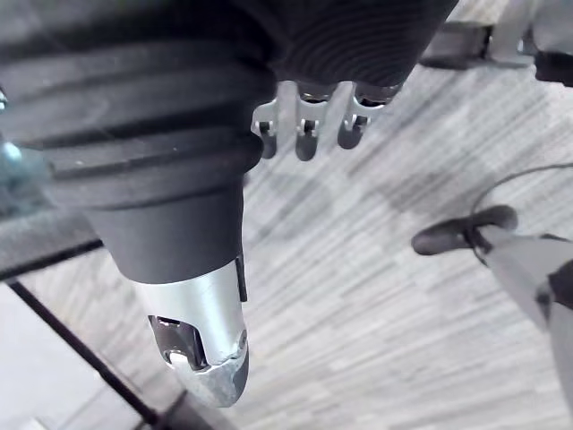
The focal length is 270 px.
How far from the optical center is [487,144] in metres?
0.49

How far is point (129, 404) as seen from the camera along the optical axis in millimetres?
1334

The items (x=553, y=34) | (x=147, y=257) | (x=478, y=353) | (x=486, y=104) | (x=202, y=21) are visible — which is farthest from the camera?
(x=478, y=353)

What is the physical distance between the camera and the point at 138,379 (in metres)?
1.32

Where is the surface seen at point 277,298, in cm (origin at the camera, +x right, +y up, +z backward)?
(-0.1, -22.3, -79.8)

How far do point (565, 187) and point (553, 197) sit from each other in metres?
0.02

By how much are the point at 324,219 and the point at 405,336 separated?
378mm

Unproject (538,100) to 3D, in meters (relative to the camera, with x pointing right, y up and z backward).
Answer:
(0.439, 0.206, -0.443)

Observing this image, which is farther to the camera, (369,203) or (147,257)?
(369,203)

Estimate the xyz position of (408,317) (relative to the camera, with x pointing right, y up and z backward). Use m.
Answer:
(0.327, -0.236, -0.673)

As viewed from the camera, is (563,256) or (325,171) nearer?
(563,256)

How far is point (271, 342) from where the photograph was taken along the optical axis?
0.88 m

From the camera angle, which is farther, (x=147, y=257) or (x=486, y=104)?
(x=486, y=104)

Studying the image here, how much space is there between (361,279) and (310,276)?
132 mm

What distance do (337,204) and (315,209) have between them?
5.4 cm

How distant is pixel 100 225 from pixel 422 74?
1.901 feet

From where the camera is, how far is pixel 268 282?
78.8cm

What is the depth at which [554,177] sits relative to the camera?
0.48 m

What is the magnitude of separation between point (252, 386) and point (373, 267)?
69.4 cm

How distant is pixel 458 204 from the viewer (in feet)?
1.79

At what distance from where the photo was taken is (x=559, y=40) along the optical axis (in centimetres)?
27.3

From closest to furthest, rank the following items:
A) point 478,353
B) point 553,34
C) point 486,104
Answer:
point 553,34 → point 486,104 → point 478,353

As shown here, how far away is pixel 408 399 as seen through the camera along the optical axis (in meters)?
0.77
